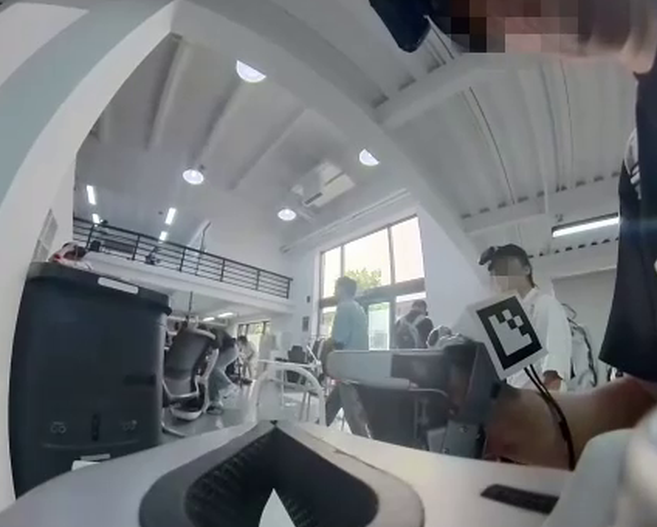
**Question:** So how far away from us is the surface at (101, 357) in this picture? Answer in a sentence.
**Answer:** The surface at (101, 357) is at a depth of 44.4 centimeters.

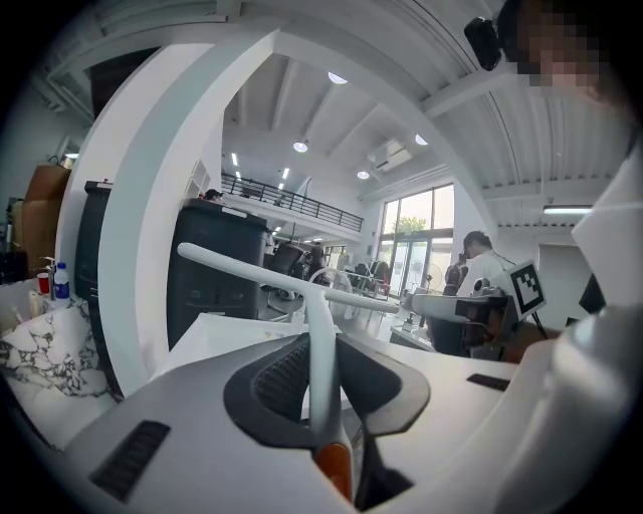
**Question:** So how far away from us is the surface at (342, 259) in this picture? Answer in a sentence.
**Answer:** The surface at (342, 259) is at a depth of 645.5 centimeters.

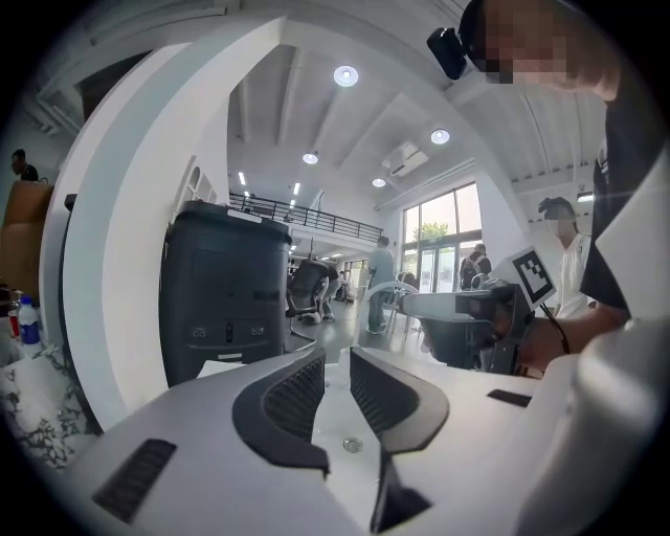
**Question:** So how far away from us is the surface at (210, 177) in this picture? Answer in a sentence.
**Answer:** The surface at (210, 177) is at a depth of 170.3 centimeters.

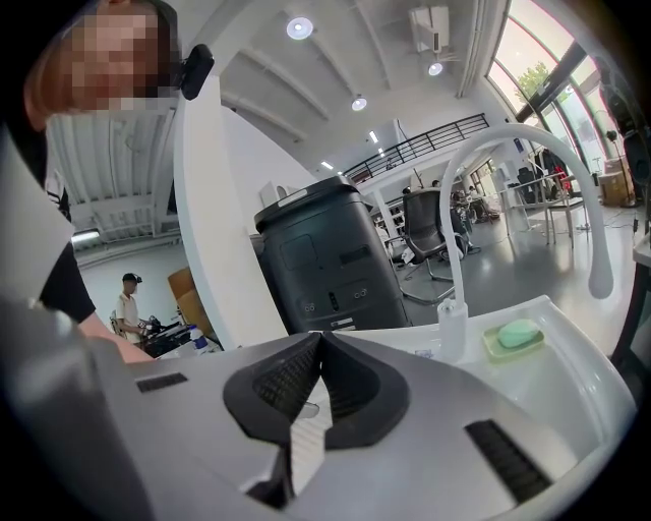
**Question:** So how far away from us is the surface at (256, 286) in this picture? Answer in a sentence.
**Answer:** The surface at (256, 286) is at a depth of 61.5 centimeters.

